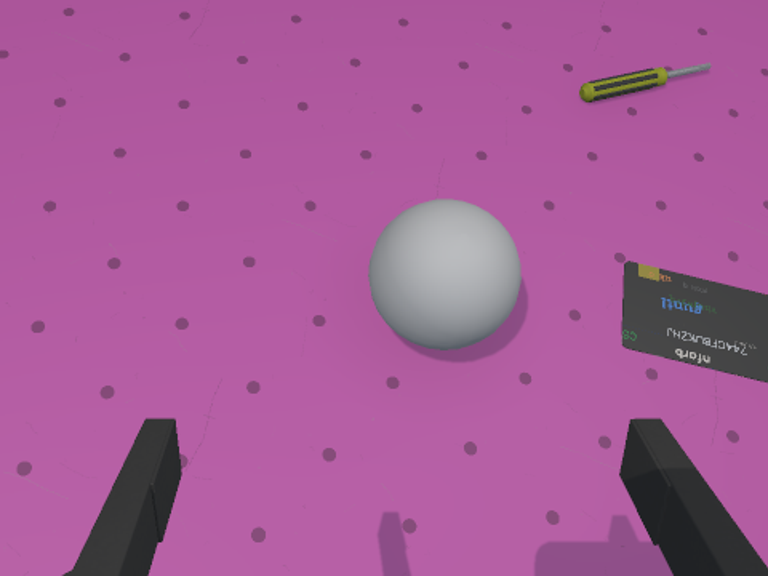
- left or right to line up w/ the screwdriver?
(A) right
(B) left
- A
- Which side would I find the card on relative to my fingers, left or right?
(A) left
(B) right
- B
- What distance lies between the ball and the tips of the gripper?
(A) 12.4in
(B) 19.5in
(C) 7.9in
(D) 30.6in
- C
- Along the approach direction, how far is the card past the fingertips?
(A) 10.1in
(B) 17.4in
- A
